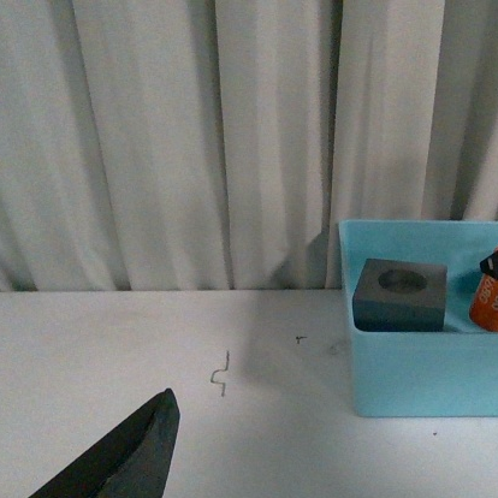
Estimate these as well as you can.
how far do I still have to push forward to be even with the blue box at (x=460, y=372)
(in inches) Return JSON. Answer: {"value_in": 9.6}
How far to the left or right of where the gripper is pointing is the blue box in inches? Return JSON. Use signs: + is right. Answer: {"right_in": 4.4}
